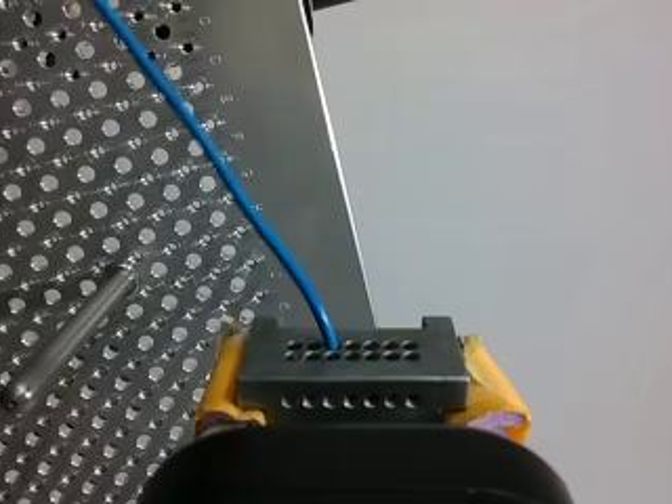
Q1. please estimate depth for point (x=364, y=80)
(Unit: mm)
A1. Somewhere near 377 mm.

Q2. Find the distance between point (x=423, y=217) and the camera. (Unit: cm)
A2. Estimated at 39 cm.

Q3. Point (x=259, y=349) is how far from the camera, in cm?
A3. It's roughly 12 cm from the lens.

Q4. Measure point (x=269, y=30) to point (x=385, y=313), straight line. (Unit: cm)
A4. Looks like 18 cm.

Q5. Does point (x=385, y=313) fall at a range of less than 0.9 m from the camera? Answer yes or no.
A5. Yes

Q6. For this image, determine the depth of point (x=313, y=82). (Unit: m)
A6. 0.34 m from the camera.

